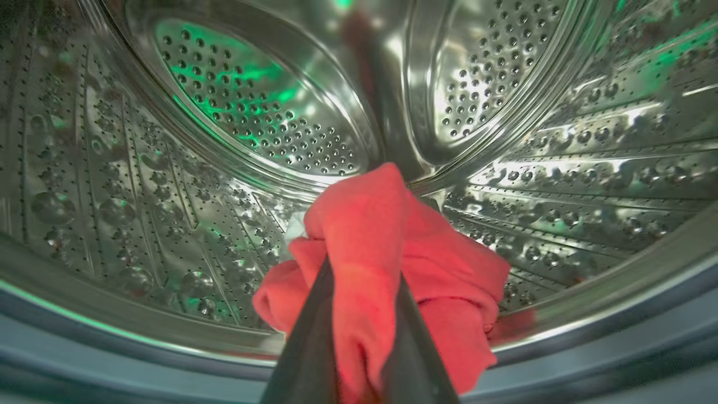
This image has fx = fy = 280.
Give me the depth of the spot at pixel (76, 335).
(A) 0.22 m (B) 0.13 m
(B) 0.13 m

The spot at pixel (213, 360) vs the spot at pixel (142, 370): is the first one farther from the camera?
(A) No (B) Yes
(B) Yes

Distance from camera to the spot at pixel (54, 319): does it exceed 0.1 m?
(A) No (B) Yes
(B) Yes

how far away is the spot at pixel (71, 366) from the camera in this shot
(A) 0.05 m (B) 0.12 m (C) 0.07 m (D) 0.19 m
(B) 0.12 m

What's the distance to the spot at pixel (112, 376) from the camera position?
(A) 0.13 m (B) 0.39 m (C) 0.22 m
(A) 0.13 m

The spot at pixel (78, 350): more than 0.06 m from the lens or not?
(A) Yes (B) No
(A) Yes

Tell me how far it is between the spot at pixel (213, 360) and the spot at pixel (78, 350).
(A) 0.07 m (B) 0.03 m
(A) 0.07 m

If I drew a straight line from the spot at pixel (71, 366) to the spot at pixel (112, 376), how long would it be? (in metres) No need to be exact.
0.02 m

